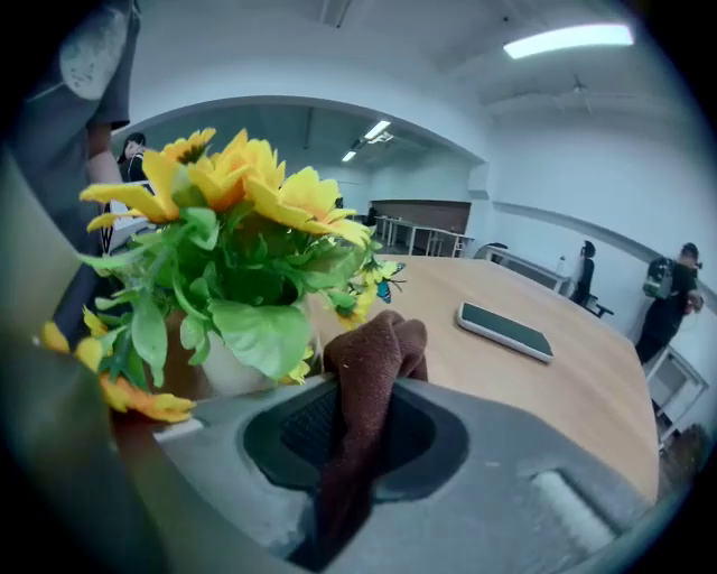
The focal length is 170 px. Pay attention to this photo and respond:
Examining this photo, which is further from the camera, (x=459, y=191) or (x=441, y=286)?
(x=459, y=191)

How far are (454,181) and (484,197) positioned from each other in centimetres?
93.1

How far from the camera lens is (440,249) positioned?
12.042 ft

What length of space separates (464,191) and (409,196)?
1.87m

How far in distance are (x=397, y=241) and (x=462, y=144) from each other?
11.814 feet

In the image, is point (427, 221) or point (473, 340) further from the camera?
point (427, 221)

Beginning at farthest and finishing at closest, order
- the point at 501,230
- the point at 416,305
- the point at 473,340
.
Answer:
the point at 501,230
the point at 416,305
the point at 473,340

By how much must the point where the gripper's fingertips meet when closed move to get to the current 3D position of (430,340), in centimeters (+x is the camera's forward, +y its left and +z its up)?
(11.0, -10.3, -1.9)

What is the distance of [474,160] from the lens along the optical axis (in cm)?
217.1

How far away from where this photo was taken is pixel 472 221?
8.960 ft

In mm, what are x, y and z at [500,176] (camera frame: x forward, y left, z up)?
(2023, -2316, 1854)

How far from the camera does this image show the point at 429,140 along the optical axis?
3.22 meters

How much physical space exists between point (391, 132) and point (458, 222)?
2.66 meters

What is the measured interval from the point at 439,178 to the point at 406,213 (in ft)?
5.04

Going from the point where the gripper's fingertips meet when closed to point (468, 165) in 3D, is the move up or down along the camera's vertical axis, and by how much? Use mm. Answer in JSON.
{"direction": "up", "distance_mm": 2468}

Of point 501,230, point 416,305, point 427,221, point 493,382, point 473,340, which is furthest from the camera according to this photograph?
point 427,221

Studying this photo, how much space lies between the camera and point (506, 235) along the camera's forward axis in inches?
87.32

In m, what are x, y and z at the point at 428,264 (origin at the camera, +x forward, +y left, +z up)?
(0.569, -0.238, 0.084)

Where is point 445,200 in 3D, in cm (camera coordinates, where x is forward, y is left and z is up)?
(330.9, -189.0, 197.0)

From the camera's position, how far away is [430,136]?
1845mm

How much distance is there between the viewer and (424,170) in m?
3.70

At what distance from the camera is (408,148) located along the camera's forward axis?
11.835 feet

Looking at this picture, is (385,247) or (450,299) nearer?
(450,299)

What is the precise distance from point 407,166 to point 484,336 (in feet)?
18.22

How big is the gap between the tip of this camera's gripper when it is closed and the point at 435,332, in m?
0.17

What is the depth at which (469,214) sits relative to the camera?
2747 millimetres
